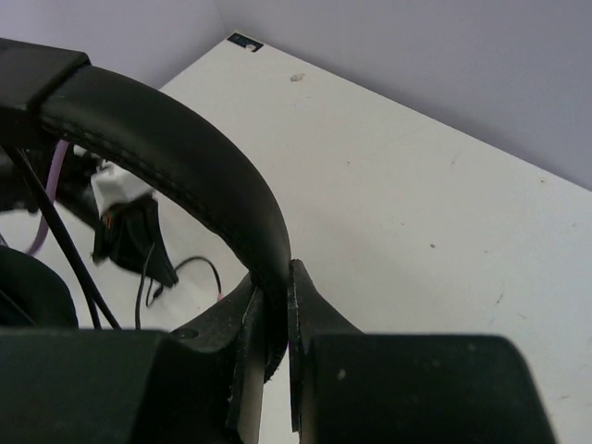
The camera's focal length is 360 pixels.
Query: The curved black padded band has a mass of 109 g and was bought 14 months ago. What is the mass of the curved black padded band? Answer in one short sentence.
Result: The curved black padded band has a mass of 109 g.
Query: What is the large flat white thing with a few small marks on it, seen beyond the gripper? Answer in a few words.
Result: A white tabletop
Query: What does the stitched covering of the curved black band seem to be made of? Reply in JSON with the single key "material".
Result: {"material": "leather or faux leather"}
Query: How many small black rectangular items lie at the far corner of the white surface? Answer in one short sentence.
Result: There is one small black rectangular item there.
Query: From this vantage point, how far off is the stiff headband @ (185, 166)? Answer in m.
Result: 0.084 m.
